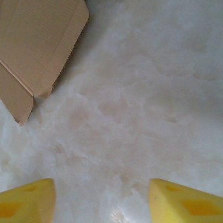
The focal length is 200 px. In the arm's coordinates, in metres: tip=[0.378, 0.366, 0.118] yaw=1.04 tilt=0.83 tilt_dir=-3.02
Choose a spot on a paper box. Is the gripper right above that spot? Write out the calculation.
Paper box: at (37, 43)
Spot straight below the gripper: (163, 169)
Offset right in the image ≈ -0.175 m
Offset up in the image ≈ 0.176 m
Image right, in the arm's axes = (cos(yaw), sin(yaw)) = (cos(1.04), sin(1.04)) = (0.506, 0.862)
Image up, in the arm's axes = (-sin(yaw), cos(yaw)) = (-0.862, 0.506)
Move = offset right × image right + offset up × image up = -0.175 × (0.506, 0.862) + 0.176 × (-0.862, 0.506) = (-0.240, -0.062) m
New position = tip + move = (0.378, 0.366) + (-0.240, -0.062) = (0.138, 0.304) m
Length of the move = √((-0.240)² + (-0.062)²) = 0.248 m
Lined up (within 0.02 m)? 0.248 ≥ 0.02, so no
